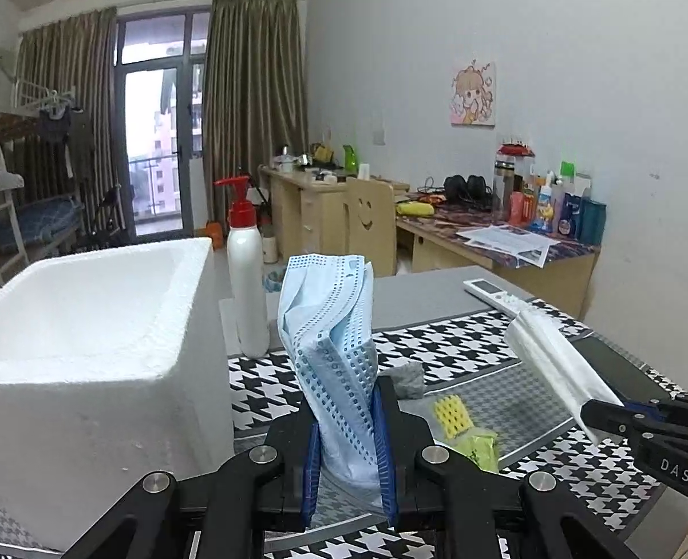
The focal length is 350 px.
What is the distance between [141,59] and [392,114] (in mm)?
2933

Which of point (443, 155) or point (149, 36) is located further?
point (149, 36)

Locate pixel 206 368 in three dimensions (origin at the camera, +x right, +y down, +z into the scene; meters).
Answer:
(-0.073, 0.047, 0.174)

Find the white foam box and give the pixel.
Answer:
(76, 356)

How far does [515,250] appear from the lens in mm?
812

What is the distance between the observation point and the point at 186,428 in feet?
0.387

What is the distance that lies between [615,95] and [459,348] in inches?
42.75

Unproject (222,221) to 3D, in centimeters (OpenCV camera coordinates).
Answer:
(-126.9, -61.8, 350.8)

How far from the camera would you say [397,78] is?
6.322 feet

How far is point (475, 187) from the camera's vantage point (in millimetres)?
1324

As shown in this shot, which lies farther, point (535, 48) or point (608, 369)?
point (535, 48)

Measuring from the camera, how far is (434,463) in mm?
72

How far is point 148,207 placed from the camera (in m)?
3.433

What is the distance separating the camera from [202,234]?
141.54 inches

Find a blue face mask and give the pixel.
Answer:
[333, 344]

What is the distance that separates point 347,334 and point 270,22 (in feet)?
13.571

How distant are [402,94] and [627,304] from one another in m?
1.681

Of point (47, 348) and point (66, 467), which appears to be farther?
point (47, 348)

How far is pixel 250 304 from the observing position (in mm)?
363
